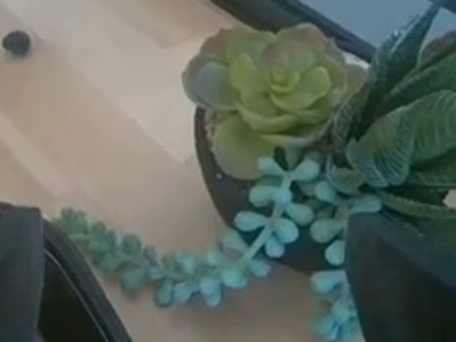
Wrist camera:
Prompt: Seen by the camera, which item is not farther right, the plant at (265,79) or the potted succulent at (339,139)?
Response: the plant

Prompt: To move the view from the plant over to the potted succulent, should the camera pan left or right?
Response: right

